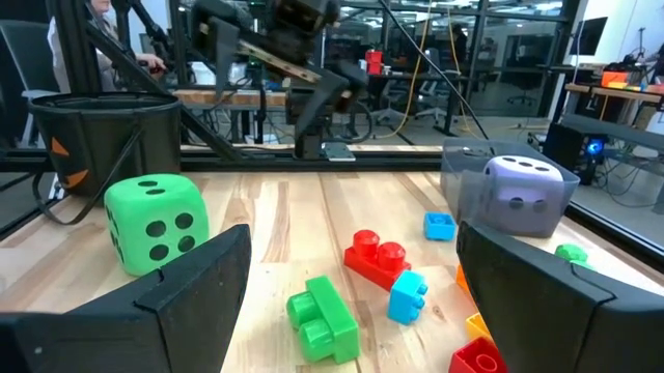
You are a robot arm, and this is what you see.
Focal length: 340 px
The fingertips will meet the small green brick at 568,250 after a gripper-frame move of 9.0 in to the right, 4.9 in down and 7.7 in forward.
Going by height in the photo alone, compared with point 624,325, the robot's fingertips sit higher.
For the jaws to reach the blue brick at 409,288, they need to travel 2.2 in to the right, 5.0 in down and 5.4 in forward.
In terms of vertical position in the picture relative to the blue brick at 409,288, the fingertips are further up.
